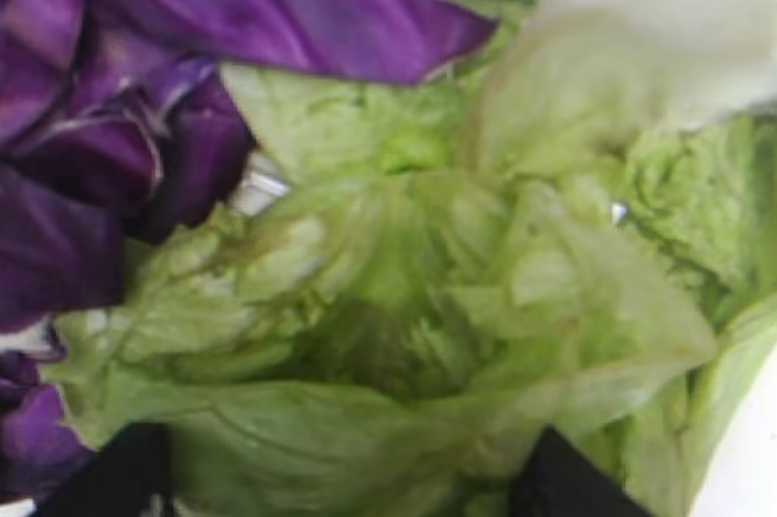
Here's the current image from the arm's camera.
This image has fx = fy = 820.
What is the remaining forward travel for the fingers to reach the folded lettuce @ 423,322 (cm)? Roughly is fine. 2
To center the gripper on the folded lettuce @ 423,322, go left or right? right
